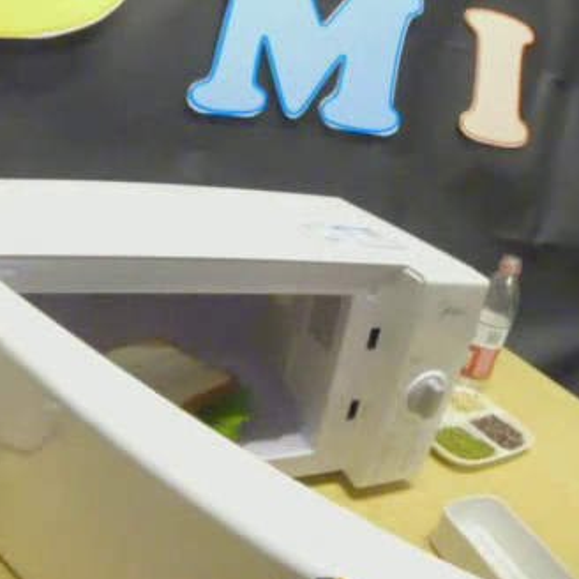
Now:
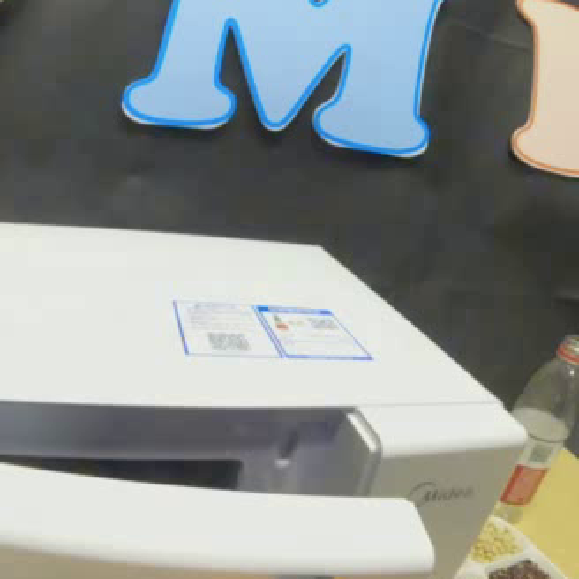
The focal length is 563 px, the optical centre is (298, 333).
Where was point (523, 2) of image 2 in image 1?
[470, 14]
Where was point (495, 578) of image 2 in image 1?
[473, 423]
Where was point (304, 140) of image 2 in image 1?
[313, 124]
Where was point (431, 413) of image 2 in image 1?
[442, 271]
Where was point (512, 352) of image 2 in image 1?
hidden
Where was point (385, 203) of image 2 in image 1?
[369, 169]
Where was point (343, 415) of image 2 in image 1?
[403, 271]
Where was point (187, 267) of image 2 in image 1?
[283, 208]
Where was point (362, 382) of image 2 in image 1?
[407, 258]
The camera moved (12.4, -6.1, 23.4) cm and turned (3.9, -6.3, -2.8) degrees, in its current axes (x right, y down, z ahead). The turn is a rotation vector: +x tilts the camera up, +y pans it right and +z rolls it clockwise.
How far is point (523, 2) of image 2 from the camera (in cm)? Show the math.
Match in image 1: (470, 14)
Lens distortion: too large to triangulate
Depth by eye ≈ 59.5 cm
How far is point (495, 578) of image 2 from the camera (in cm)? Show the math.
Match in image 1: (473, 423)
Lens distortion: too large to triangulate
Depth by eye ≈ 46.5 cm
